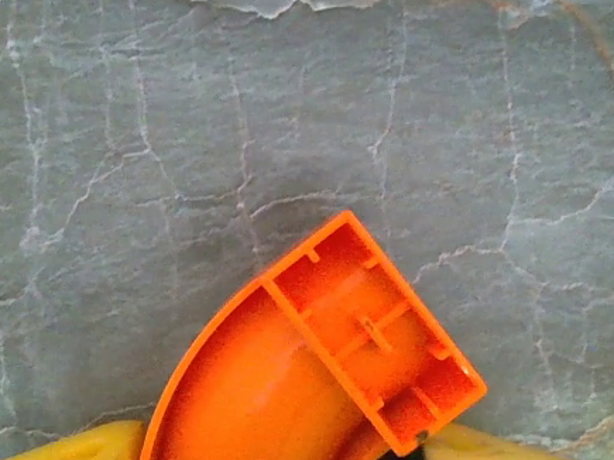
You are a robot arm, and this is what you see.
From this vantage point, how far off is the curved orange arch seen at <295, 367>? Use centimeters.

8.3 centimeters

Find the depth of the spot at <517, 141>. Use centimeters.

9.5 centimeters

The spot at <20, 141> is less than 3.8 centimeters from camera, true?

Nope

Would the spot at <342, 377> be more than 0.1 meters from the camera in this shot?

Nope

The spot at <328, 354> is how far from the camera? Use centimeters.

7.7 centimeters

